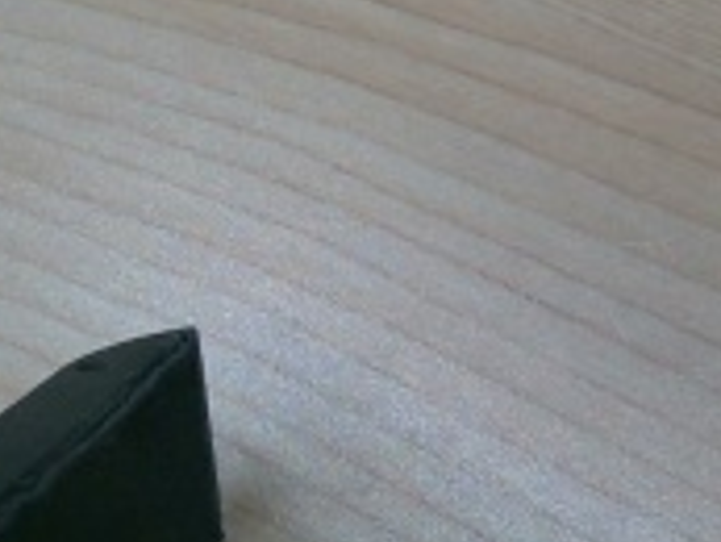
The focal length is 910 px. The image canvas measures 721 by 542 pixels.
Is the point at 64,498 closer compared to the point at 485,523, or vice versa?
the point at 64,498

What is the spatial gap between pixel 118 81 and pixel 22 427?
0.248ft

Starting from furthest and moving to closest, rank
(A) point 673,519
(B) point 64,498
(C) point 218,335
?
(C) point 218,335 > (A) point 673,519 > (B) point 64,498

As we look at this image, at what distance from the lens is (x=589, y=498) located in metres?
0.096

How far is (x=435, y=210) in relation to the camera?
4.62 inches

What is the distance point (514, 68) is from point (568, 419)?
52mm

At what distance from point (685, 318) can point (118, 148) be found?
0.079 m

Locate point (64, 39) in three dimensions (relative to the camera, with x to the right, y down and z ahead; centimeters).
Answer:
(-4.1, -3.3, 14.3)

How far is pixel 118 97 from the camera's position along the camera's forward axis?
0.136 meters

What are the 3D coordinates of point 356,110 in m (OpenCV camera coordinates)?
(0.000, -0.022, 0.128)

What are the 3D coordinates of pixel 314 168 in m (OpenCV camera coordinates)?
(-0.005, -0.013, 0.124)

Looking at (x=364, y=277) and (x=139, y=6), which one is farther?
(x=139, y=6)

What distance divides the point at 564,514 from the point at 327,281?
0.135 feet

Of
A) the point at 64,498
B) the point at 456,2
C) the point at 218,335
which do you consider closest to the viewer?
the point at 64,498

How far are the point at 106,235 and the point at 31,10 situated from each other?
0.144 feet

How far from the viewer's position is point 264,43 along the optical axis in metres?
0.137

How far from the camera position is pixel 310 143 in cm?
12.6

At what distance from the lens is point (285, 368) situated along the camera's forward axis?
0.110 metres

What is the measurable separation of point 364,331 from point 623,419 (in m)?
0.033

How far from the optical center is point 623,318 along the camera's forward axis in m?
0.105

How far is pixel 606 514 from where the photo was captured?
0.311 ft

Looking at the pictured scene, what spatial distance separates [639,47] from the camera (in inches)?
4.90

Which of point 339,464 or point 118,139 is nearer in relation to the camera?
point 339,464
